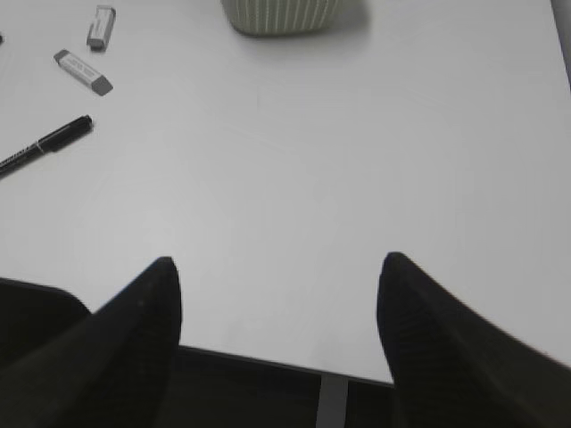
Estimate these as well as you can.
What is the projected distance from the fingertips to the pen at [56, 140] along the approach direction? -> Around 10.7 in.
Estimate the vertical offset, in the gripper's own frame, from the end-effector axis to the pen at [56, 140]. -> 1.5 in down.
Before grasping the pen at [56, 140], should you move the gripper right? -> No.
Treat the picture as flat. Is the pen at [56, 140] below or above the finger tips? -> Above.
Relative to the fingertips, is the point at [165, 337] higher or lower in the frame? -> Lower.
